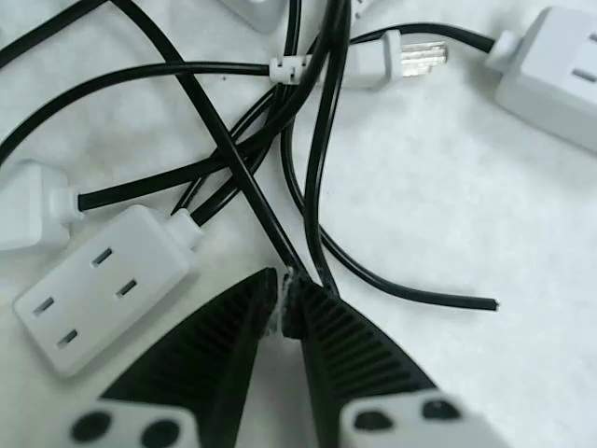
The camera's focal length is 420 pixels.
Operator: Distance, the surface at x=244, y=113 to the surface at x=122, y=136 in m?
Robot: 0.043 meters
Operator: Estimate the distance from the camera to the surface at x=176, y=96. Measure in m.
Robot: 0.144 meters
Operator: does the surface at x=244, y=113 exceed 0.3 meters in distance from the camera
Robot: no
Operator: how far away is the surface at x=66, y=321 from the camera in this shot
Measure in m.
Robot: 0.123 meters
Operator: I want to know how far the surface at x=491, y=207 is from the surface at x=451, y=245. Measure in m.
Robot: 0.017 meters
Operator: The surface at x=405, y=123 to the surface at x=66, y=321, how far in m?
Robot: 0.118 meters
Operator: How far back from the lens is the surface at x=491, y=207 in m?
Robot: 0.131 meters
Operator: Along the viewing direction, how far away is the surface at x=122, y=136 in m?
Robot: 0.145 meters
